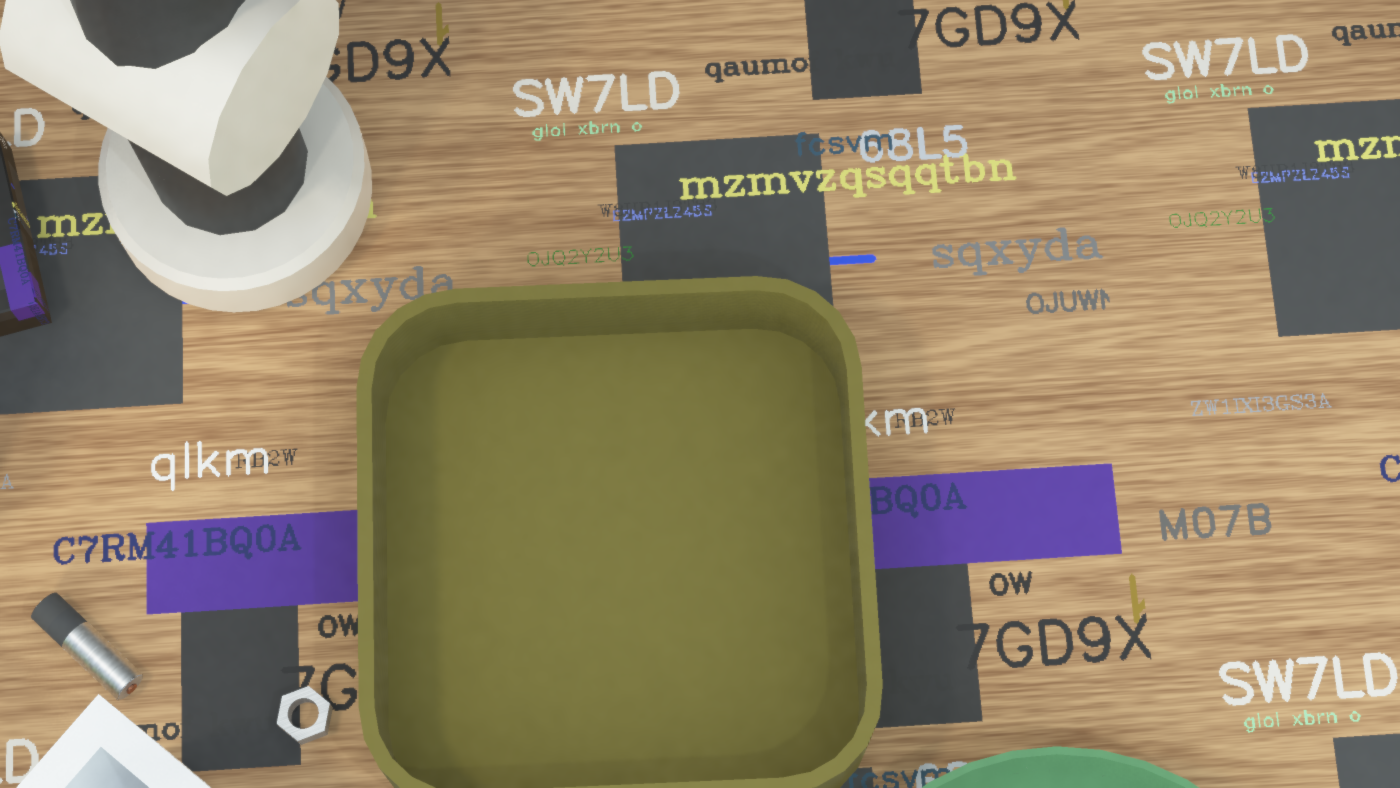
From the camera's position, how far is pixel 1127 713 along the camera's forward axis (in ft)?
3.431

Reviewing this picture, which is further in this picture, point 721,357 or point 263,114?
point 721,357

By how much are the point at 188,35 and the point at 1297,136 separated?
1.592 feet

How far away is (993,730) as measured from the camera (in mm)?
1044

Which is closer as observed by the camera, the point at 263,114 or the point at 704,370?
the point at 263,114

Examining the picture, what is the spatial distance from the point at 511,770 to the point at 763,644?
0.113 metres

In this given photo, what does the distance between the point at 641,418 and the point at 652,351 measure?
0.097 feet

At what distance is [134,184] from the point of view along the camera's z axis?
1073 millimetres

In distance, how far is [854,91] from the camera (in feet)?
3.688

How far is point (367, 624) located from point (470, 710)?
0.066 meters

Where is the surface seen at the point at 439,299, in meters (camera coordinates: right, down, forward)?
(-0.104, -0.038, 1.041)

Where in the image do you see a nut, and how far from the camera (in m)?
[293, 703], 1.038 m

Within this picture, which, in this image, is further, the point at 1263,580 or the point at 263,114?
the point at 1263,580

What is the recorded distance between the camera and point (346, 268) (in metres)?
1.100

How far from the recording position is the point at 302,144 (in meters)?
1.064

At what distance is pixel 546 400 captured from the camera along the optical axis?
108.0 centimetres

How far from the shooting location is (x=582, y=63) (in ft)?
3.699

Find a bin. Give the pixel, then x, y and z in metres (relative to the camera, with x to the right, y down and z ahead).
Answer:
[616, 539], at (-0.034, 0.059, 1.063)

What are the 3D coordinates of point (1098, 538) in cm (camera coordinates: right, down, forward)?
(16.3, 5.9, 106.7)
